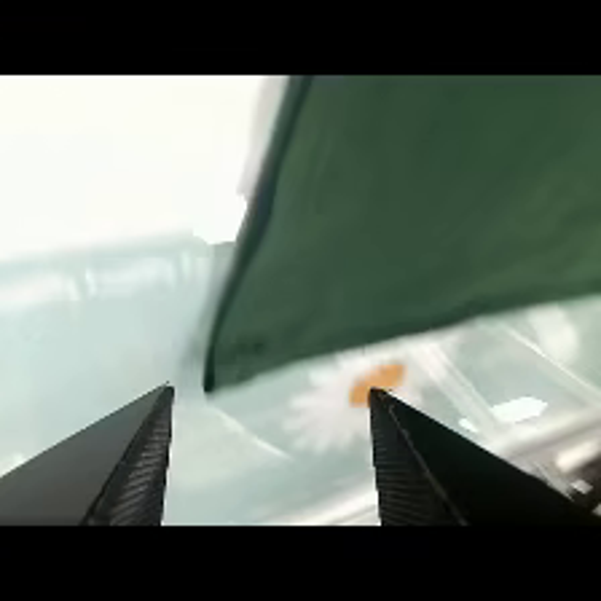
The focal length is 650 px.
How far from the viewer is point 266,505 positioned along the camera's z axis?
418 mm

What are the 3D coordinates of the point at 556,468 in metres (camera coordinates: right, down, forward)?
(0.309, 0.176, 0.719)

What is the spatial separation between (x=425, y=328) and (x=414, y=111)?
0.146 m

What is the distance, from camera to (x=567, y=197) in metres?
0.331

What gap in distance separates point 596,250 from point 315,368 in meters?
0.195

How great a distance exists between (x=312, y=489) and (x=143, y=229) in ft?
0.892

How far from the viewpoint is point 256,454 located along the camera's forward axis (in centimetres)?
36.3

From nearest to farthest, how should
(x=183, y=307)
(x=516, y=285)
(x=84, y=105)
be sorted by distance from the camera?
(x=84, y=105), (x=183, y=307), (x=516, y=285)

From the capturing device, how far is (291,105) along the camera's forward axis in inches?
8.34

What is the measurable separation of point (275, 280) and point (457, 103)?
0.099m

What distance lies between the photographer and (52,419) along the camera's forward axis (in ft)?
0.855

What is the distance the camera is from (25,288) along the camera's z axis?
0.211m

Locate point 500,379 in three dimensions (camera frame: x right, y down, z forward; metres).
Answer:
(0.157, 0.049, 0.459)

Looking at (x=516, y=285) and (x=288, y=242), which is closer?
(x=288, y=242)

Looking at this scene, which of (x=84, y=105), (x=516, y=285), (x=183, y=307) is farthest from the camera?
(x=516, y=285)

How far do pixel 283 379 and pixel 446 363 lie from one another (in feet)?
0.415

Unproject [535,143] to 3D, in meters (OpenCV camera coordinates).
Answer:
(0.114, -0.075, 0.287)

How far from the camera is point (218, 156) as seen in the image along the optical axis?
212mm

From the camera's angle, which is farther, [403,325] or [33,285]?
[403,325]

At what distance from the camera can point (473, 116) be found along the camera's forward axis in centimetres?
25.6

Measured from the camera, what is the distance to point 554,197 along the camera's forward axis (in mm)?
325

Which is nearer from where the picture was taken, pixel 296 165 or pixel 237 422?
pixel 296 165

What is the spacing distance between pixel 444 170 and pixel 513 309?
0.502 feet
